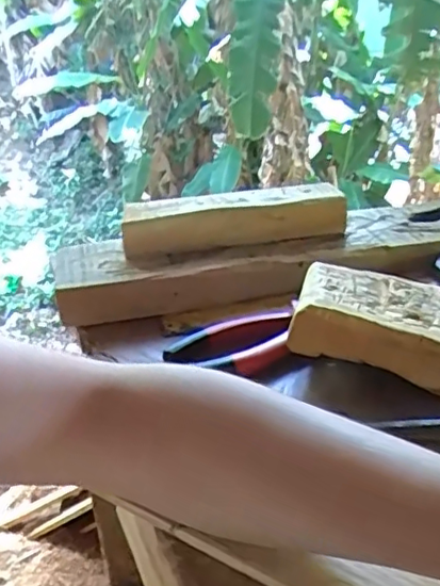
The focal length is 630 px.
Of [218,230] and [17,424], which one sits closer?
[17,424]

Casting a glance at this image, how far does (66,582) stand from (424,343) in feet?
3.687

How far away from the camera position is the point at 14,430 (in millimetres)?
308

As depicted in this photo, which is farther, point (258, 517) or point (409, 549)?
point (258, 517)

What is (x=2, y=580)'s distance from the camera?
1.347m

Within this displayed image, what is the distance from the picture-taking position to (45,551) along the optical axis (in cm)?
143.4

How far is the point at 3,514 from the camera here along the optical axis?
6.720 feet

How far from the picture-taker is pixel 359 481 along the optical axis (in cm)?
26.8

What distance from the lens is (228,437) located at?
300 mm

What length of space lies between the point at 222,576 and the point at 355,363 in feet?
0.655

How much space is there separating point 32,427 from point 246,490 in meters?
0.109

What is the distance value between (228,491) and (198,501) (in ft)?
0.060

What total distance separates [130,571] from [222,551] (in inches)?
37.73

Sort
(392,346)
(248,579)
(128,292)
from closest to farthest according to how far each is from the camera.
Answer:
(248,579) < (392,346) < (128,292)

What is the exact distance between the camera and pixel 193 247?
0.615 m

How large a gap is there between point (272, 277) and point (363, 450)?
1.074 ft

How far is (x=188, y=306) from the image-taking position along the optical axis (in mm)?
580

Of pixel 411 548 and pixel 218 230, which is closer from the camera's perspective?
pixel 411 548

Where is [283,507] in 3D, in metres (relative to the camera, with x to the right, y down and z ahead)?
(0.029, 0.097, 0.286)

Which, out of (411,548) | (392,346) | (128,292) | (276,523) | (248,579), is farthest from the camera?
(128,292)

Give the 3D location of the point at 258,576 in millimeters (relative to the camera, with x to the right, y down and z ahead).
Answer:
(20, 145, 321)

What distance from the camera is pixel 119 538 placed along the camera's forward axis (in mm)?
1155

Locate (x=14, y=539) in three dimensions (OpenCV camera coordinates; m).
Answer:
(-0.526, 0.631, 1.603)
